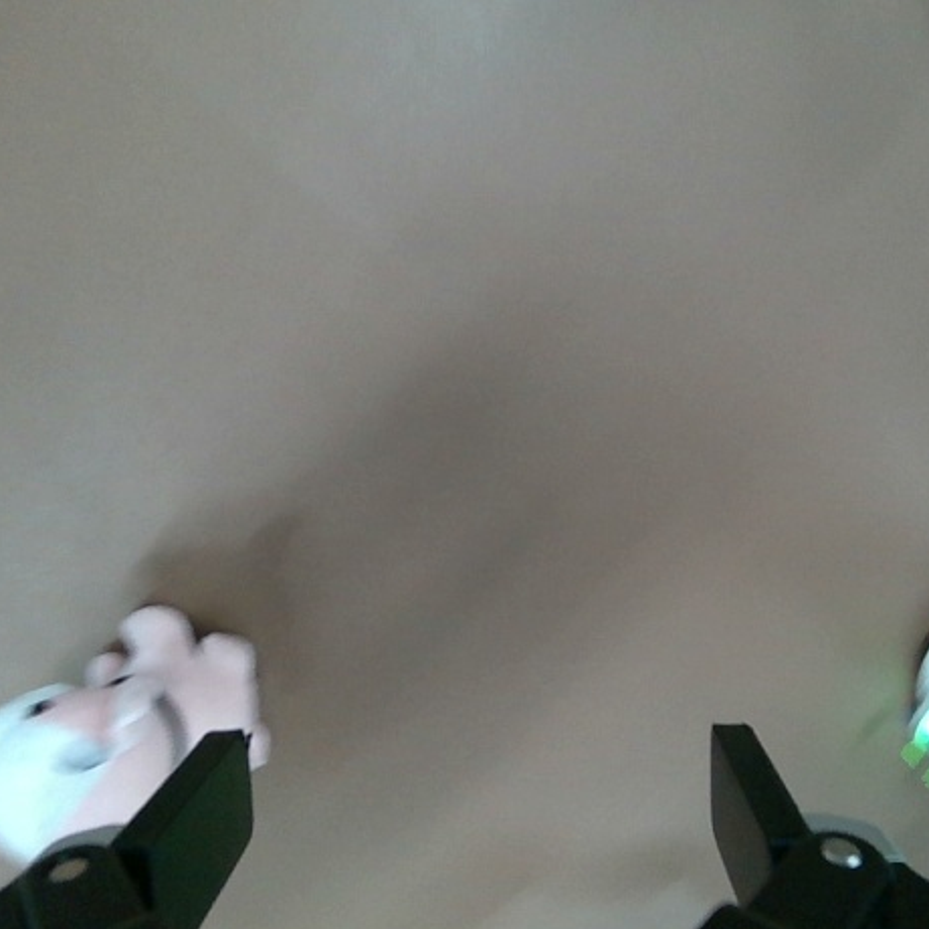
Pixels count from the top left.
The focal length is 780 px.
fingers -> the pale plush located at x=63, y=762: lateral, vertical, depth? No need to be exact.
The three-part move needed to put the fingertips on the pale plush located at x=63, y=762 is 25 cm to the left, 15 cm down and 26 cm forward.
